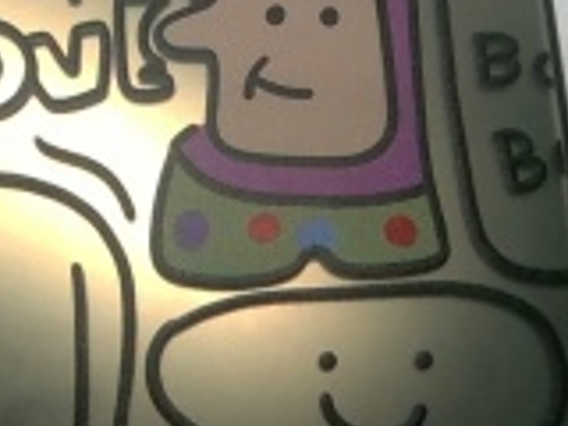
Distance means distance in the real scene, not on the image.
| d(the point at [271, 370], the point at [502, 204]) | 30 millimeters |
| distance from the point at [260, 253] to the point at [502, 370] | 27 millimeters |
| the point at [122, 307] camera distance | 78 millimeters |
